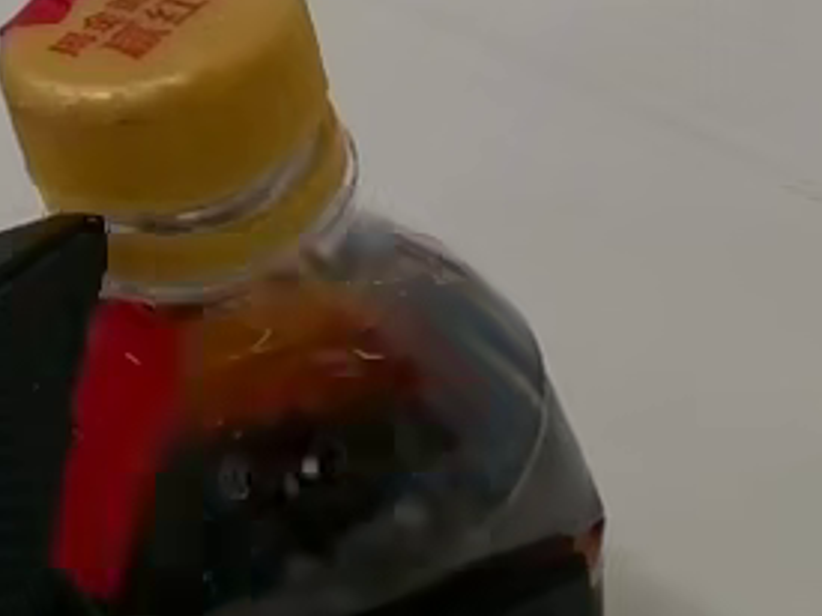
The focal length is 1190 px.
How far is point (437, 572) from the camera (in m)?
0.122
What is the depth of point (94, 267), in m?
0.094
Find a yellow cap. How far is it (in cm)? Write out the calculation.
Pixel: (165, 85)
Endpoints: (29, 161), (321, 64)
Apparent size = √((321 − 29)² + (161 − 64)²) = 308 px
True size ≈ 2.7 cm
Distance from the camera = focal length × true size / apparent size = 1190 × 2.7 / 308 = 10.4 cm
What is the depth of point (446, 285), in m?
0.128
